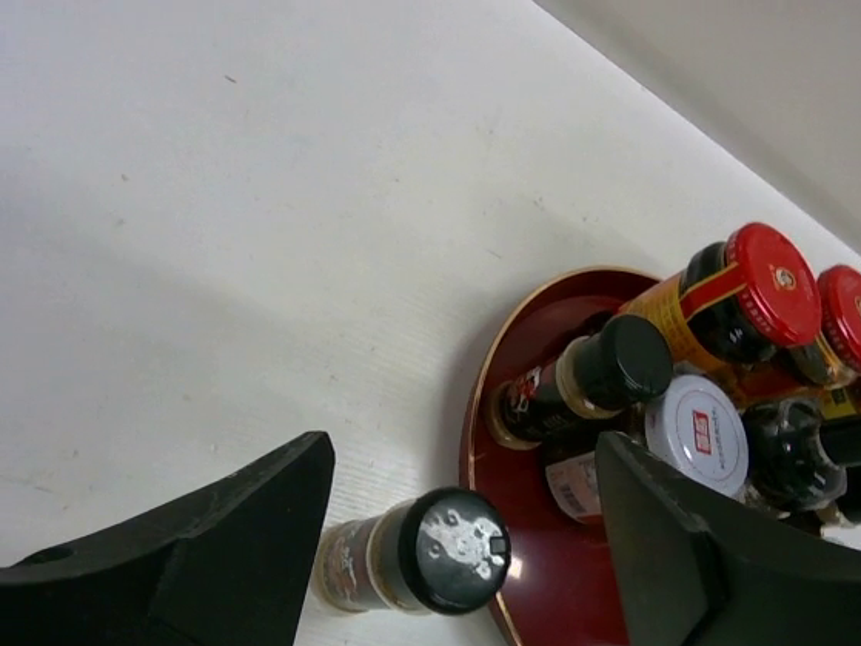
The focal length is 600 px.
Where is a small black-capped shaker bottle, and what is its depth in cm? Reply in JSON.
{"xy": [428, 555], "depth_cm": 18.5}
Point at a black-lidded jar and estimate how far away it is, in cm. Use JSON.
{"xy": [618, 369], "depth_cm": 25.5}
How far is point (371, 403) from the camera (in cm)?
30.9
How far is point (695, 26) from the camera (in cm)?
54.0
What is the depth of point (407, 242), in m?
0.35
